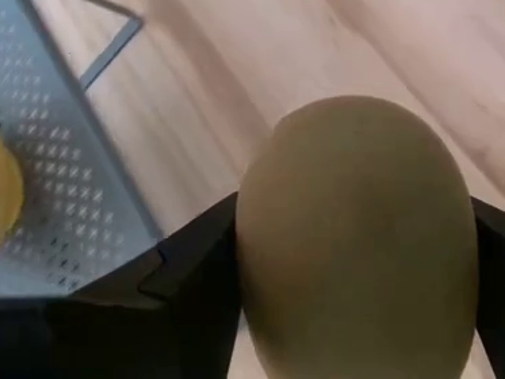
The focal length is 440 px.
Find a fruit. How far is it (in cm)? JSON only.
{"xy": [356, 236], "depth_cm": 7.3}
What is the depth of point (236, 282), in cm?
8.8
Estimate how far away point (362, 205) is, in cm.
7.4
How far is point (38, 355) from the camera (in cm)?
3.6
